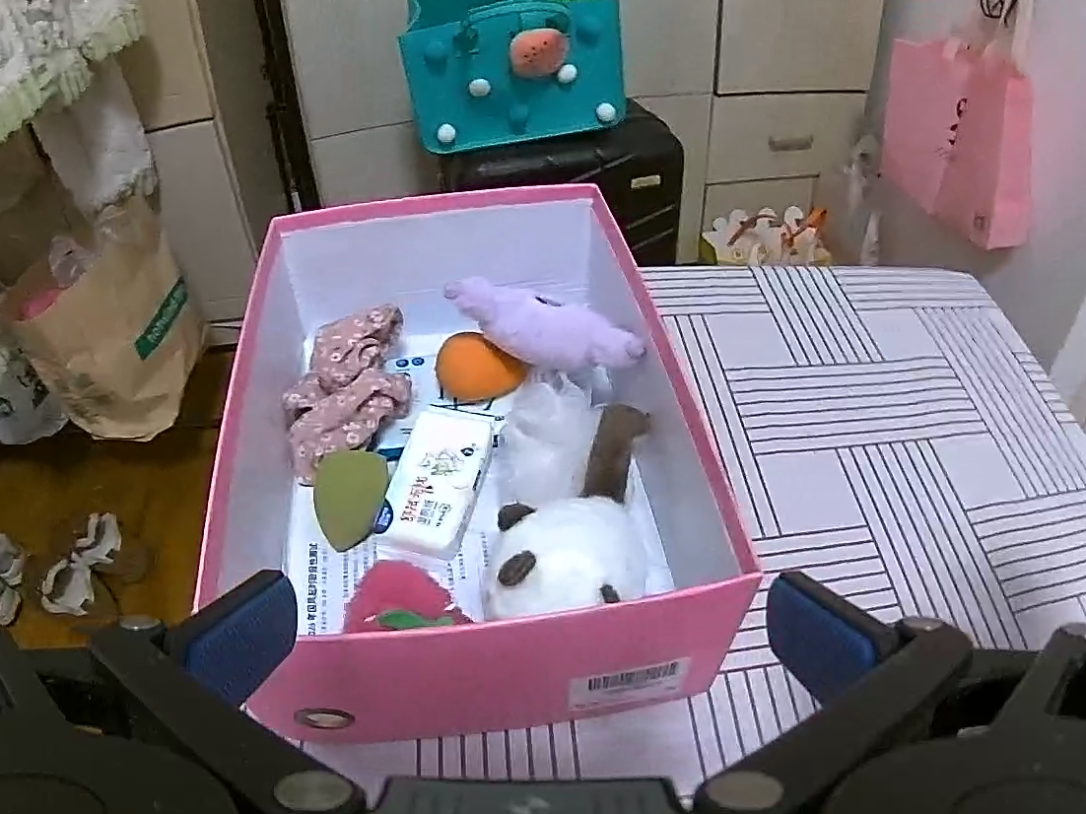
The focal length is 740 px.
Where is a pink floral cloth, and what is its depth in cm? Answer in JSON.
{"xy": [344, 388], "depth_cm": 37.8}
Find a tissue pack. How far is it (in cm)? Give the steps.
Pixel: (438, 493)
Edges: (394, 472), (476, 497)
Size in pixels = sqrt((476 - 394)^2 + (497 - 472)^2) = 86 px
True size: about 4.5 cm
Depth = focal length * true size / size in pixels = 740 * 4.5 / 86 = 38.7 cm
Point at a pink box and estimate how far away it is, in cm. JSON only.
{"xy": [515, 674], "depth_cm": 25.4}
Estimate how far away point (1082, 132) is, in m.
0.70
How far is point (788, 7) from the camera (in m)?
1.06
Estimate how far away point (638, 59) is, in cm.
109.3
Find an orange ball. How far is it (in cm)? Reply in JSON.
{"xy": [475, 368], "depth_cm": 40.2}
